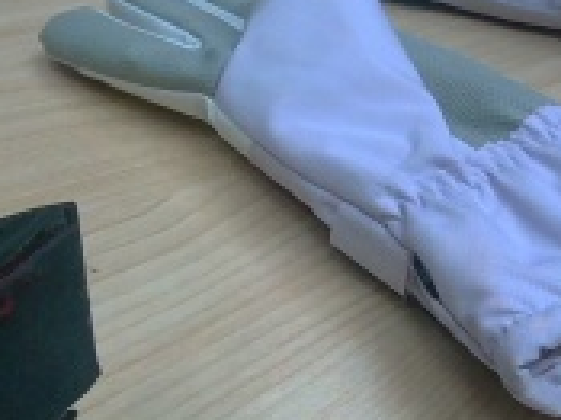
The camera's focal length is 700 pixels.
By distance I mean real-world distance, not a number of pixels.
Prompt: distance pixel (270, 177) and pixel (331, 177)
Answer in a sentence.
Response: Between pixel (270, 177) and pixel (331, 177), the distance is 4.5 centimetres.

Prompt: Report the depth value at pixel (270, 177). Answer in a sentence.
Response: Pixel (270, 177) appears at a camera distance of 22.8 centimetres.

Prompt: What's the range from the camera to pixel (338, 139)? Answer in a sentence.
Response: The camera is separated from pixel (338, 139) by 19.0 centimetres.

